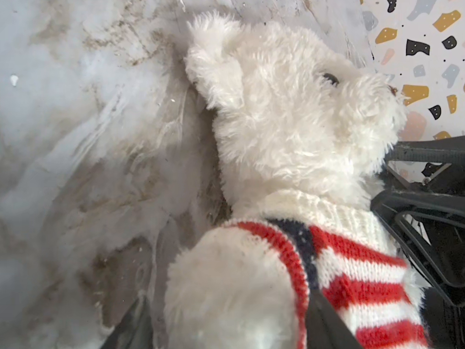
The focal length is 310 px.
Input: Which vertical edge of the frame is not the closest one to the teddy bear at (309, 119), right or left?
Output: left
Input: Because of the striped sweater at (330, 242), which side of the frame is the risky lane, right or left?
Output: right
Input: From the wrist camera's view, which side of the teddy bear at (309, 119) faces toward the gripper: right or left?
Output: left
